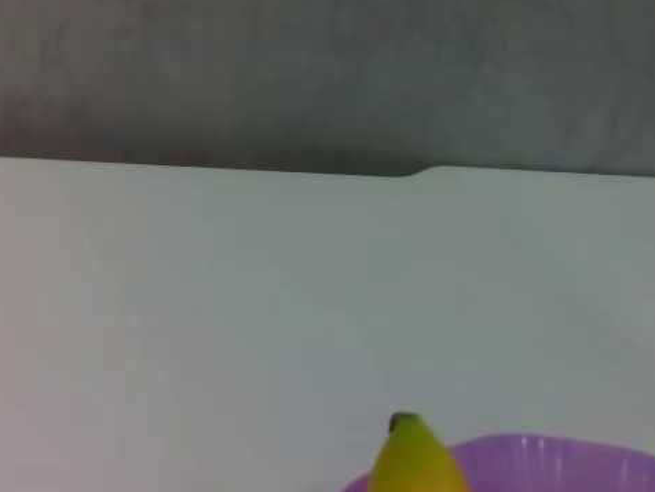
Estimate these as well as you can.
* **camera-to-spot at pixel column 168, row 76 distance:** 48.8 cm
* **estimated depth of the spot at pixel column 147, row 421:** 31.8 cm
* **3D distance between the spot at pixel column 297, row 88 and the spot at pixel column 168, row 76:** 7.7 cm
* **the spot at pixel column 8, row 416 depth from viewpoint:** 30.6 cm
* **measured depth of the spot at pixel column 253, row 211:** 46.8 cm
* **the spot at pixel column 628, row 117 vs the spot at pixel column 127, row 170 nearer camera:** the spot at pixel column 127, row 170
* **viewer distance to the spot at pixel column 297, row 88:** 50.8 cm
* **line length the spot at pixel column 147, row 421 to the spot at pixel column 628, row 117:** 41.5 cm
